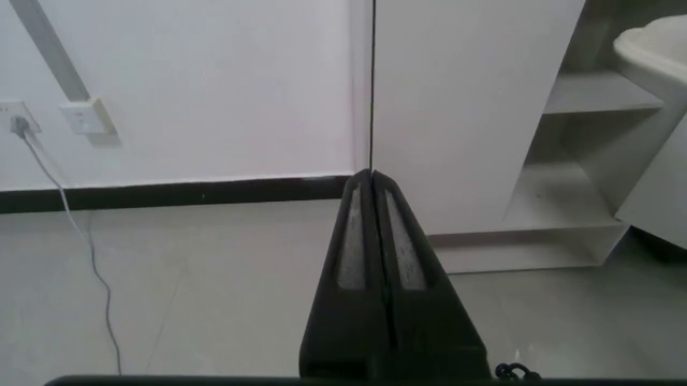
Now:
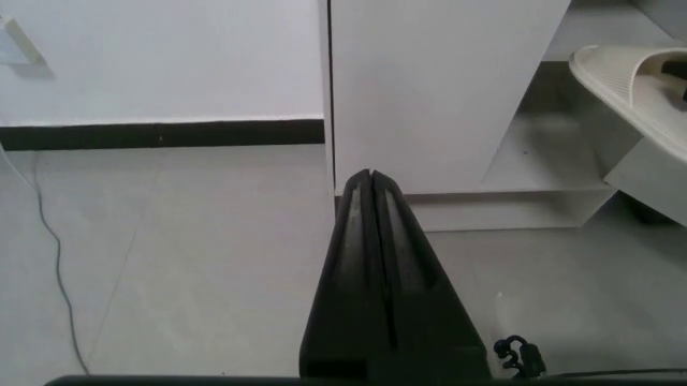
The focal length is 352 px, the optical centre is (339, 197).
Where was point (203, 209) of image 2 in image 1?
[242, 258]
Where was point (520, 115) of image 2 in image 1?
[531, 162]
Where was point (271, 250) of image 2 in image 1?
[307, 294]
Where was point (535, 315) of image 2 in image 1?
[569, 352]
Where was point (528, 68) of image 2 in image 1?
[534, 117]
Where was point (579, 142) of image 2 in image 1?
[586, 185]
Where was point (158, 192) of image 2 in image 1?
[200, 243]
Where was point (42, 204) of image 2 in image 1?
[95, 256]
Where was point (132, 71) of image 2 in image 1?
[187, 137]
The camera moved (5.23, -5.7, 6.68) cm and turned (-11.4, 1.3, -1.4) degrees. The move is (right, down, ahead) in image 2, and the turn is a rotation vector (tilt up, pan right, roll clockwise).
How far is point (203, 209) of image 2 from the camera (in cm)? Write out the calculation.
Same point in image 1: (242, 258)
Lens distortion: small
Corrected for the turn = (242, 258) rotated by (11.4, -1.3, 1.4) degrees = (234, 185)
Shift in x = 234 − 203 = 31 px
Pixels from centre = 234 − 339 = -105 px
Depth = (focal length × move right − pixels from centre × move ahead) ÷ shift = (352 × 5.23 − (-105) × 6.68) ÷ 31 = (1840.96 − (-701.4)) ÷ 31 = 2542.36 ÷ 31 = 82.0 cm
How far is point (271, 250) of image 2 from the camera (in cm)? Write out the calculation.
Same point in image 1: (307, 294)
Lens distortion: small
Corrected for the turn = (307, 294) rotated by (11.4, -1.3, 1.4) degrees = (299, 221)
Shift in y = 221 − 250 = -29 px
Pixels from centre = 221 − 197 = 24 px
Depth = (focal length × move down − pixels from centre × move ahead) ÷ shift = (352 × (-5.7) − 24 × 6.68) ÷ (-29) = (-2006.4 − 160.32) ÷ (-29) = -2166.72 ÷ (-29) = 74.7 cm
